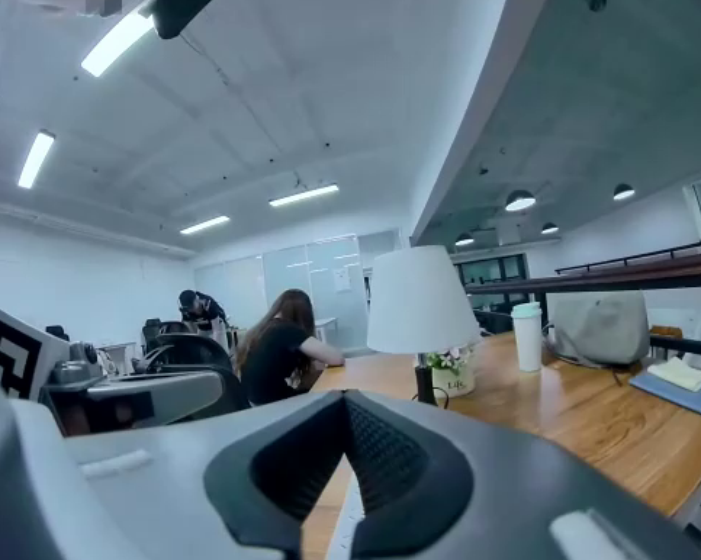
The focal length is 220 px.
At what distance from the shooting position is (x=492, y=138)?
2.871 metres

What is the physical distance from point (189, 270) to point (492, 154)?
7298 mm

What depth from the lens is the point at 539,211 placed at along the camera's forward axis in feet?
16.125

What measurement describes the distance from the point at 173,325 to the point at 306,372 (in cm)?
129.3

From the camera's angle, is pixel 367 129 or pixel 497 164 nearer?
pixel 367 129

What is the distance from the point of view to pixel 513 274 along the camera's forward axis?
5147 millimetres

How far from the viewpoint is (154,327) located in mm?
3676

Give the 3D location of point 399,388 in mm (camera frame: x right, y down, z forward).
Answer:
(150, 326, 614)

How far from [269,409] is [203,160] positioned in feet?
14.611

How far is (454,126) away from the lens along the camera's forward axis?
4.610 ft

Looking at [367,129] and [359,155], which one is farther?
[359,155]

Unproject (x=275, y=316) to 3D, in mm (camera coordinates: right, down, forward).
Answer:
(-367, 180, 1024)

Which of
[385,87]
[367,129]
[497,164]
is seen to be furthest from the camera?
[497,164]

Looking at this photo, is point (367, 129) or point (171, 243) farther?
point (171, 243)

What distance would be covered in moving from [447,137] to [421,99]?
2.658 ft

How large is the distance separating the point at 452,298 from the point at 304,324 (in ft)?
2.798

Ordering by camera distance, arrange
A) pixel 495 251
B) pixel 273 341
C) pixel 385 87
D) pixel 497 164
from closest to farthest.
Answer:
pixel 273 341, pixel 385 87, pixel 497 164, pixel 495 251

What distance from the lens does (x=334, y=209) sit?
4456 mm

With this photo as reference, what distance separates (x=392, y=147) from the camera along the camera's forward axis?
359.8 centimetres

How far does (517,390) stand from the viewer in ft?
1.408

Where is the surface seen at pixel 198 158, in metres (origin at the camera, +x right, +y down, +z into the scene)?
(-2.591, -2.086, 3.014)

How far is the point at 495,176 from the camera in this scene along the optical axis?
393.2cm

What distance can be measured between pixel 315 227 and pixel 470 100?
375.2cm
